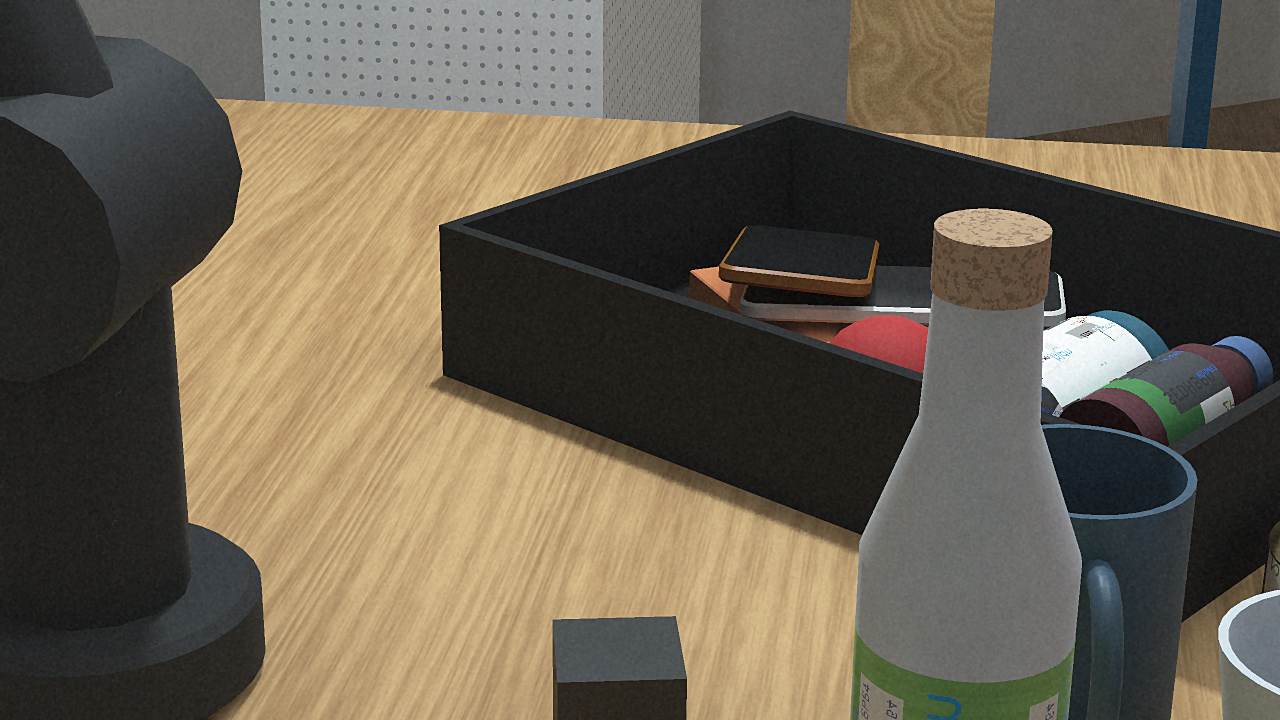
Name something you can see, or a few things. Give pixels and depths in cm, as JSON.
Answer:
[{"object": "phone", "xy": [801, 261], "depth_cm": 108.8}]

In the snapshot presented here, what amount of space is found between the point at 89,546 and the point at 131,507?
0.019 metres

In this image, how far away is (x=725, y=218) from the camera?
1213mm

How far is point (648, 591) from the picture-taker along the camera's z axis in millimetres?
894

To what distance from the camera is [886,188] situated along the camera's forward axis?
120.4cm

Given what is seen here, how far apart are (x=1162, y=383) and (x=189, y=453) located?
416 millimetres

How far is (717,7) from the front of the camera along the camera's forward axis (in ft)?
13.378

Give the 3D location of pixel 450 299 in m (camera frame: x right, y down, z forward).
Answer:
(-0.088, -0.028, 1.073)

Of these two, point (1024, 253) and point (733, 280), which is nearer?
point (1024, 253)

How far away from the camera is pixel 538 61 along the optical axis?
2.161 meters

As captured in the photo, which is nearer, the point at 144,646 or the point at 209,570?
the point at 144,646

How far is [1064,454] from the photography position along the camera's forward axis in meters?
0.800

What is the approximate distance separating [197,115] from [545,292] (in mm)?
276

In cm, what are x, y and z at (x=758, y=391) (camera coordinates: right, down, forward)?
(4.9, 1.3, 95.7)

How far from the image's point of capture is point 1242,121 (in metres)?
4.611

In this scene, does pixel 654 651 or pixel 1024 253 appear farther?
pixel 654 651

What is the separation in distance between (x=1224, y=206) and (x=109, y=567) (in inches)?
30.46

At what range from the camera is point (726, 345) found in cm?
96.2
